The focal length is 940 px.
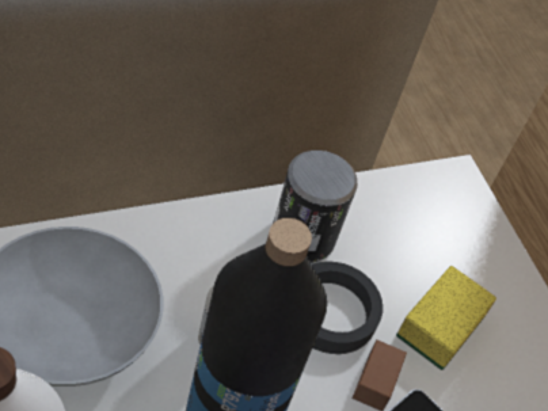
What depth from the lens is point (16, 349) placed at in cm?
89.7

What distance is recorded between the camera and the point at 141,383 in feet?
2.97

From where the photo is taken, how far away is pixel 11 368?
554 millimetres

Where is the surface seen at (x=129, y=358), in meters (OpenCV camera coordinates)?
(-0.135, 0.144, 0.889)

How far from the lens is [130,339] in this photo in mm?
917

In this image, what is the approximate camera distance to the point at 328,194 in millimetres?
952

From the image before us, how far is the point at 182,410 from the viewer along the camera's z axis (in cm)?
89.5

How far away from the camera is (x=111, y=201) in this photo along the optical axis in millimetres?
1326

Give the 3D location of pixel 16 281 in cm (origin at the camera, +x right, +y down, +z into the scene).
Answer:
(-25.0, 7.5, 93.4)

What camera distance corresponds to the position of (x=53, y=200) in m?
1.28

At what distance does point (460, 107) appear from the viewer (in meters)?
2.35

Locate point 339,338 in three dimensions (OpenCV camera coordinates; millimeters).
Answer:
(67, 135, 948)
